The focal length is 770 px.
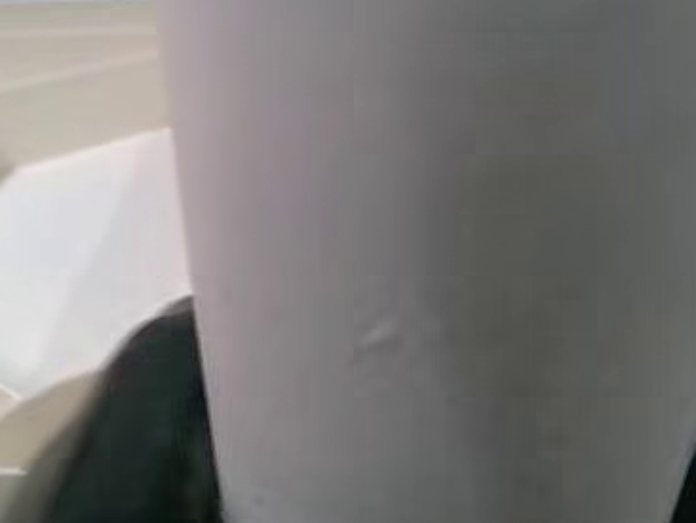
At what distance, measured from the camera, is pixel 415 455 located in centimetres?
5.3

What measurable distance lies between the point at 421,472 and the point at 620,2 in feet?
0.11

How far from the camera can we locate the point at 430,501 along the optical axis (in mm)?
53

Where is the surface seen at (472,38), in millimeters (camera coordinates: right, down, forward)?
(7, -13, 45)

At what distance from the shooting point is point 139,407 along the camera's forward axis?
0.06 m

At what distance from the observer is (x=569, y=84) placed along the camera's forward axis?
0.05 meters

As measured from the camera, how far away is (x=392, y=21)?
0.149 ft

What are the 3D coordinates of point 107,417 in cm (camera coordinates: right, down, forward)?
(-2.0, 1.3, 6.3)

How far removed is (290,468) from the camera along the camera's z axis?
55 millimetres

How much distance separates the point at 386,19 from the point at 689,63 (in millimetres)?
19

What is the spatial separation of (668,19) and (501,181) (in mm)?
14

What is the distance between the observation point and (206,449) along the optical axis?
6.3 cm

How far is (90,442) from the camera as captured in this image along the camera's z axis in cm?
6.2

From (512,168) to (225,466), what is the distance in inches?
1.24

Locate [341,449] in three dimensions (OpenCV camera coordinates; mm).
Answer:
(0, 13, 53)

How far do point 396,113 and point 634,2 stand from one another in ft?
0.05

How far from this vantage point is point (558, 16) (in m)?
0.04
